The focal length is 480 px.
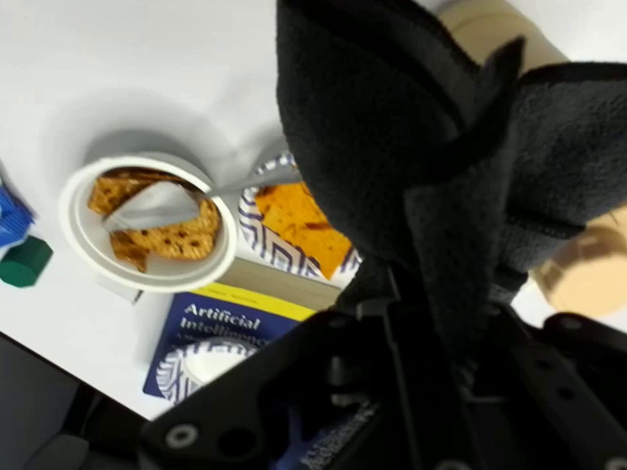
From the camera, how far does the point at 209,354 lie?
1.890 ft

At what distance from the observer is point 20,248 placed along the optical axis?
0.51 meters

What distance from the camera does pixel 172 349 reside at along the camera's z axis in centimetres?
57.7

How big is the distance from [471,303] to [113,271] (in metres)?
0.44

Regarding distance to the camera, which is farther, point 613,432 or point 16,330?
point 16,330

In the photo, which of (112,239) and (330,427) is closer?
(330,427)

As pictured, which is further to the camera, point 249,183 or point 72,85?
point 72,85

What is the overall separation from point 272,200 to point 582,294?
1.014 feet

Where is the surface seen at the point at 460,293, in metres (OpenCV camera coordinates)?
(0.032, 0.013, 0.102)

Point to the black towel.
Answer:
[379,137]

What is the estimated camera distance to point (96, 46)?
1.298 feet

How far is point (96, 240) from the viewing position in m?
0.47

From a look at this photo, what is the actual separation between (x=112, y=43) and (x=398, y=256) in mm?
360

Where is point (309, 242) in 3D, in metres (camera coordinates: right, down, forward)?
(-0.004, 0.008, 0.494)

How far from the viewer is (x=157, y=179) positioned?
17.02 inches

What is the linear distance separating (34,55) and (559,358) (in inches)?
17.59

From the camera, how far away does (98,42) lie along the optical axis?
15.48 inches

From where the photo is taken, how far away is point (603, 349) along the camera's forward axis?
4.20 inches
